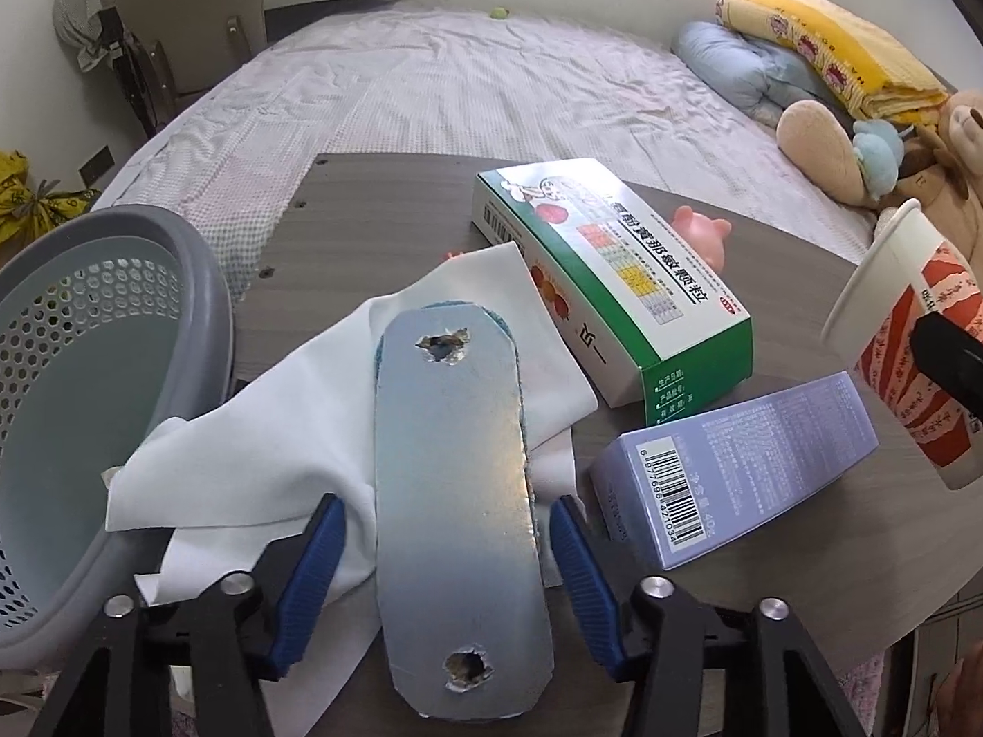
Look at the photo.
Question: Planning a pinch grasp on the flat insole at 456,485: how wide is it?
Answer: Just about 43 millimeters.

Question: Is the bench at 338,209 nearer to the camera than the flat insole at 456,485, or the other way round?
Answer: The flat insole, I think.

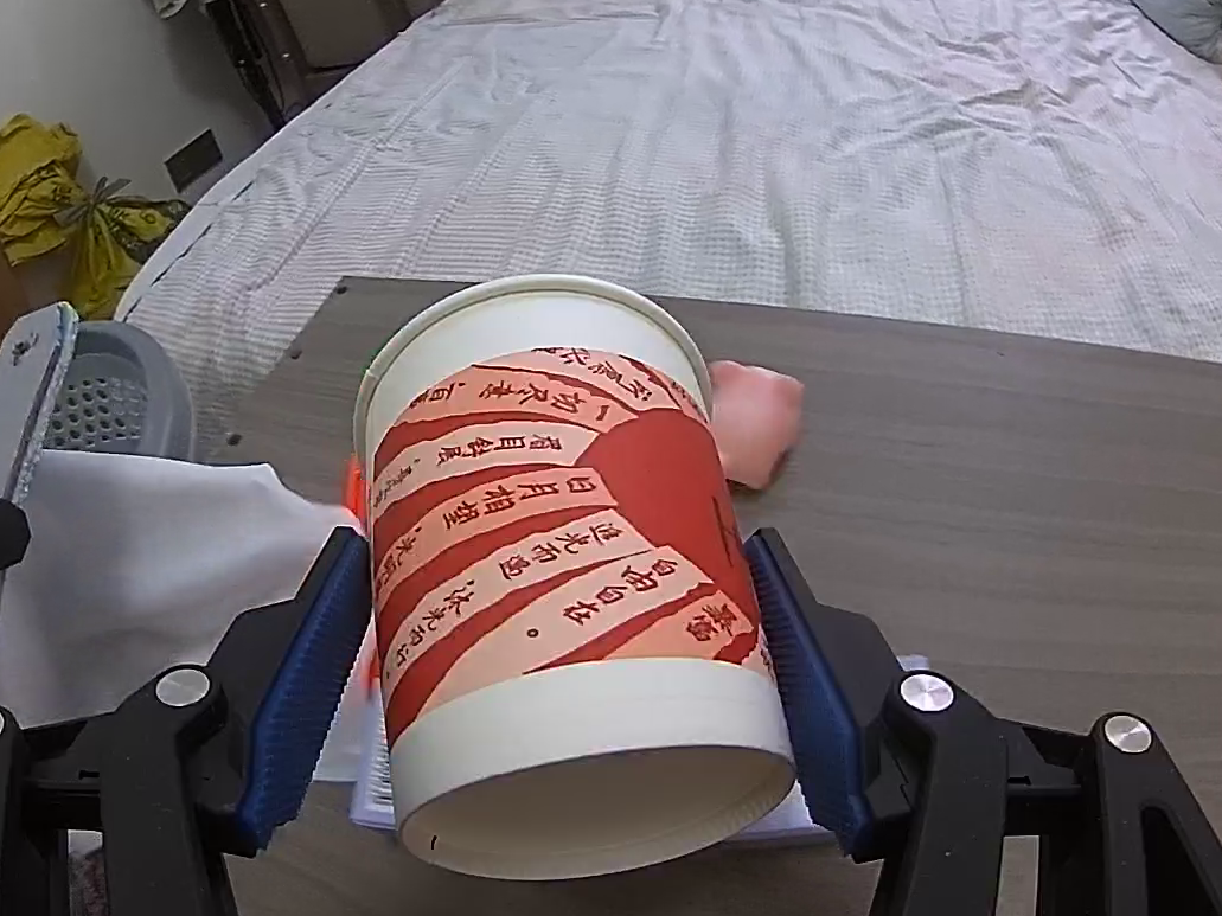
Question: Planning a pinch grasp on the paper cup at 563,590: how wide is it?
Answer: Just about 52 millimeters.

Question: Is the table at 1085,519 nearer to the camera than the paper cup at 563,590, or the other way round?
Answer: The paper cup, I think.

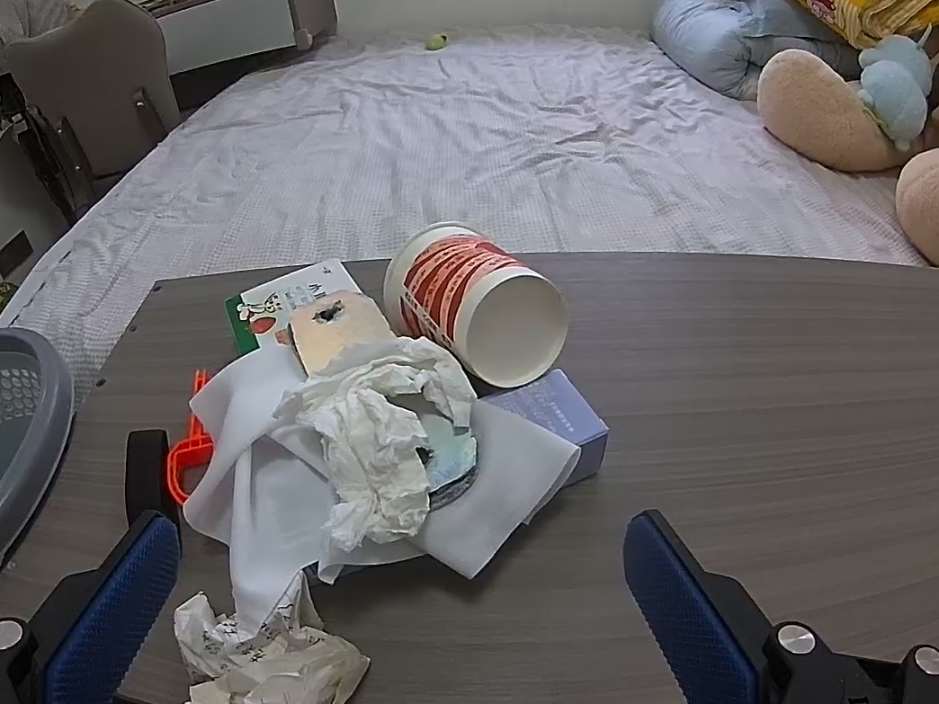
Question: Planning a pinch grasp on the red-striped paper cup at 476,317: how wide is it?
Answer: Just about 52 millimeters.

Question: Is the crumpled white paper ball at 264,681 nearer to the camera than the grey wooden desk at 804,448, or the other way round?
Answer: The crumpled white paper ball, I think.

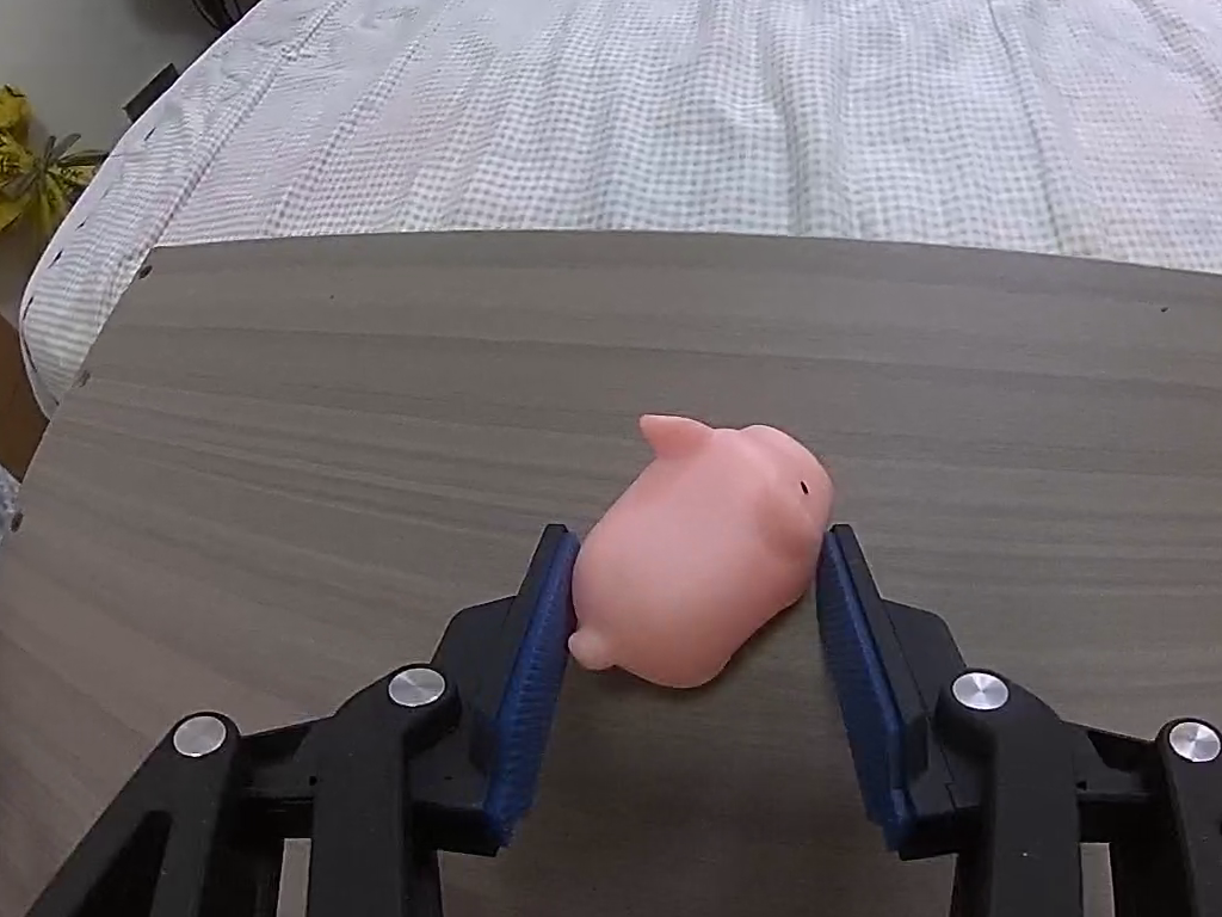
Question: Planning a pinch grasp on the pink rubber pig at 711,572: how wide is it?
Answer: Just about 36 millimeters.

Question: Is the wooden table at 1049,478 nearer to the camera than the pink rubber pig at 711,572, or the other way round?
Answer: The pink rubber pig, I think.

